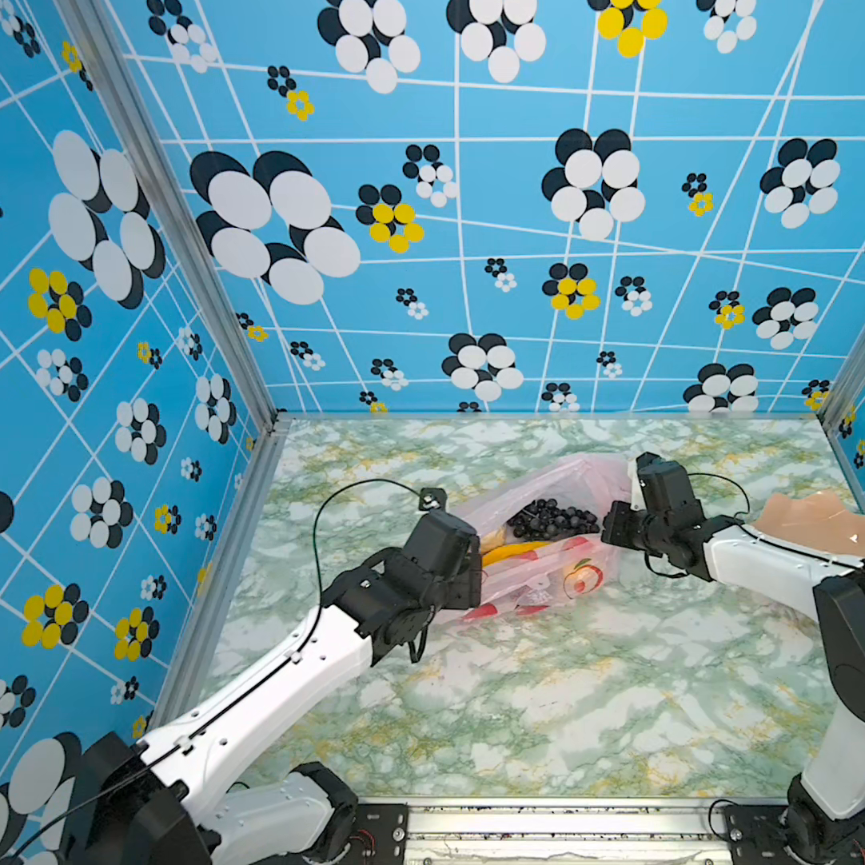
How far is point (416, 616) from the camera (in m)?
0.57
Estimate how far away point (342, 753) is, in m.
0.82
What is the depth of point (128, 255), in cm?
82.8
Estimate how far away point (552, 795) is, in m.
0.79
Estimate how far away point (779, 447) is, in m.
1.18
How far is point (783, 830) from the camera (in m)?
0.74
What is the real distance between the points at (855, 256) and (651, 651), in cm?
73.8
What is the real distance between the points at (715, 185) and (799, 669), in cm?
75.3
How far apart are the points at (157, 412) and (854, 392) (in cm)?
126.5
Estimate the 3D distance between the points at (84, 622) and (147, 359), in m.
0.38
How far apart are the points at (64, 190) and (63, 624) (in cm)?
52.9
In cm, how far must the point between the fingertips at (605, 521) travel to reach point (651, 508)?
19.2
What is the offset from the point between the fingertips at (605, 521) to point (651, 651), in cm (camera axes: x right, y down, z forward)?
6.2, 19.5, -6.1
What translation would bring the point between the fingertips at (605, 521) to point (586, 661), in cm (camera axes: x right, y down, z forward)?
-4.1, 20.7, -7.6
